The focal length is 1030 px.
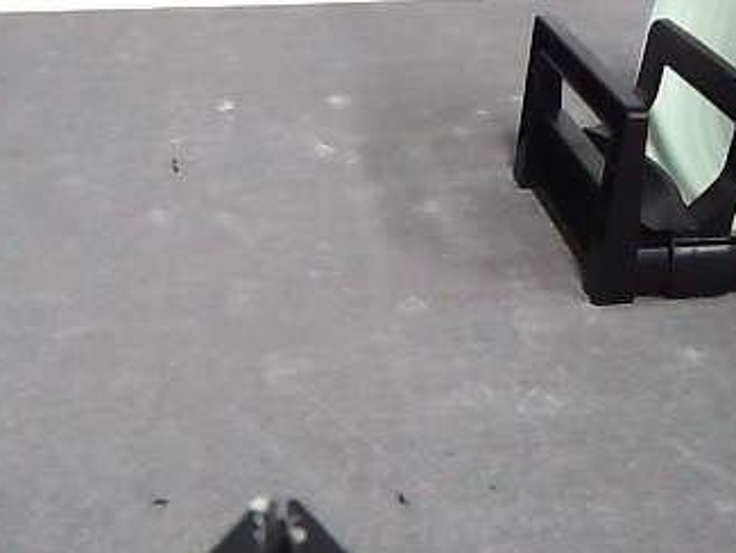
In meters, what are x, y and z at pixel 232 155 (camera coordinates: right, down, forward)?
(-0.069, -0.062, 0.521)

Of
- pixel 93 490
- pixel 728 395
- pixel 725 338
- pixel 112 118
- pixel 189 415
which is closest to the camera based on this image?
pixel 93 490

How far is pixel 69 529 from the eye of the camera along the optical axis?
29.0 cm

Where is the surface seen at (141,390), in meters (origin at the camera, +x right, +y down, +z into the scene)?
(-0.078, 0.040, 0.349)

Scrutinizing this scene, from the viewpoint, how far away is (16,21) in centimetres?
70.3

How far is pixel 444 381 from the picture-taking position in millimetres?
362

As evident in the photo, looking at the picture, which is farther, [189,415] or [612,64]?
[612,64]

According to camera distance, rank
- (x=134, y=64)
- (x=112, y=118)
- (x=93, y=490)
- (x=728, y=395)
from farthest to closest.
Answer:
1. (x=134, y=64)
2. (x=112, y=118)
3. (x=728, y=395)
4. (x=93, y=490)

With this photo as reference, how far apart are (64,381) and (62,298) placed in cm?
5.7

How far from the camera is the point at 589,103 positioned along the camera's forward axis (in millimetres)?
418

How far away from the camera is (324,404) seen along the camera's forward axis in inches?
13.66

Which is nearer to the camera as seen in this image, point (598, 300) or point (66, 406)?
point (66, 406)

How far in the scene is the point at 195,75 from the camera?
2.024 ft

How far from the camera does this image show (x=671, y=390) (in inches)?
14.31

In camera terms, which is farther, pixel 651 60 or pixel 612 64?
pixel 612 64

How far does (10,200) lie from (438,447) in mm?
251

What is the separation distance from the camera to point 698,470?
1.075 feet

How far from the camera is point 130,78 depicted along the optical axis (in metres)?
0.610

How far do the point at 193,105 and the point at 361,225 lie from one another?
166 millimetres

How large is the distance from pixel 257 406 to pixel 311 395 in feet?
0.064

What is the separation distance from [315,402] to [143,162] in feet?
0.701

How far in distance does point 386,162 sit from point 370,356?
172mm

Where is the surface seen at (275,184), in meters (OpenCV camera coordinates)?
(-0.045, -0.044, 0.494)
